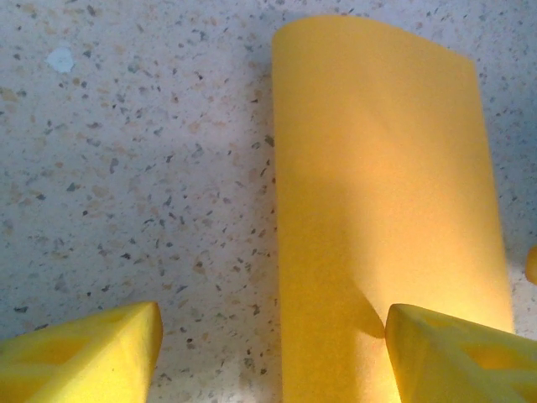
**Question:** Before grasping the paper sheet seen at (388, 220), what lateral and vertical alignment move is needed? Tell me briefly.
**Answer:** Shift it 3.6 cm to the right and 2.1 cm up.

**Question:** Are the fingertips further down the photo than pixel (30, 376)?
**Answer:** No.

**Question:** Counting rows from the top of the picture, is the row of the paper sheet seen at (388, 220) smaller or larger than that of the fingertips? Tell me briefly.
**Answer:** The row number is smaller for the paper sheet seen at (388, 220).

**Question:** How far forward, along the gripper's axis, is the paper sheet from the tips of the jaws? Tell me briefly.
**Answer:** Looks like 2.1 cm.

